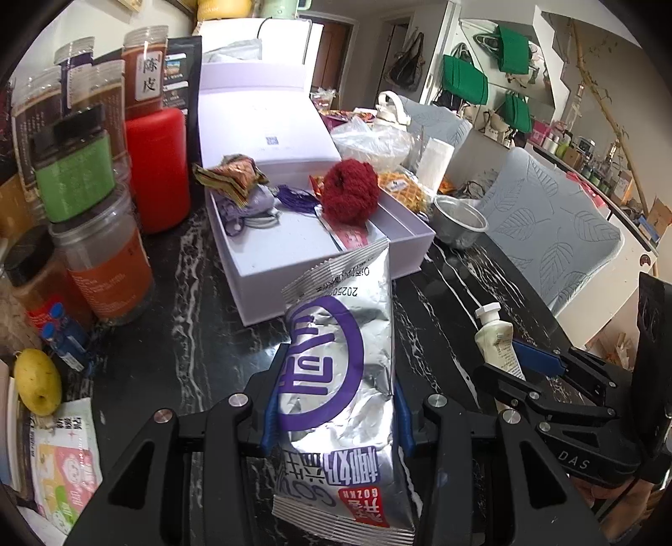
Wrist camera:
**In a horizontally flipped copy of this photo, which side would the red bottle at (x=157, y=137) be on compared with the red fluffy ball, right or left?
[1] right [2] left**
1

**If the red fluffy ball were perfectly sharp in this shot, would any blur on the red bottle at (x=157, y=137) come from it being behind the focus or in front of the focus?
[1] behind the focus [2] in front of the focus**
2

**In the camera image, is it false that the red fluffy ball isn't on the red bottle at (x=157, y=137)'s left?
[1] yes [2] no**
2

